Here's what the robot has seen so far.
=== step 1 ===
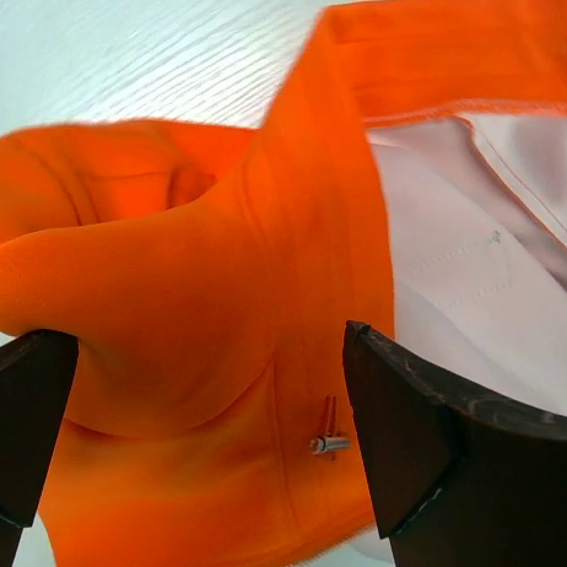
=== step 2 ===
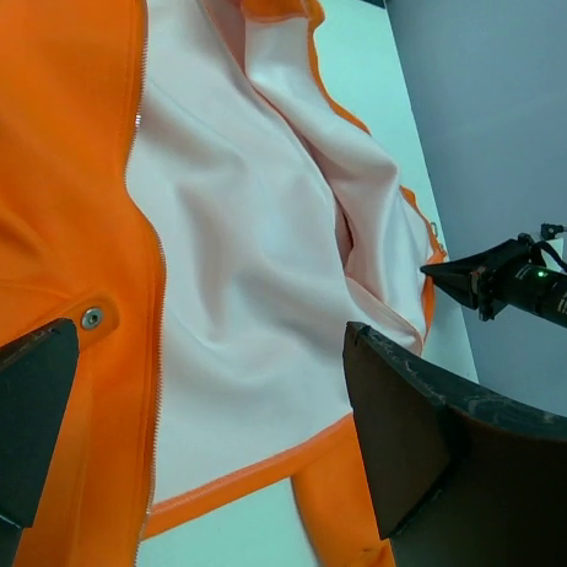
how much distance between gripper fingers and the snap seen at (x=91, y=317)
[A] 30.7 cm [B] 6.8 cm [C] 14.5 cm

C

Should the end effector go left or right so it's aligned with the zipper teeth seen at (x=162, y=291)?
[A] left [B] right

A

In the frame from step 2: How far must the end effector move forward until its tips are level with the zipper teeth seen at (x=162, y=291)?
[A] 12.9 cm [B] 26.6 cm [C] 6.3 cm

A

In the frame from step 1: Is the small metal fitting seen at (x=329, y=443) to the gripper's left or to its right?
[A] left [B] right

B

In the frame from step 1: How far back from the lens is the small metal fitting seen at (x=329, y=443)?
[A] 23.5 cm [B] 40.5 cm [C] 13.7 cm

A

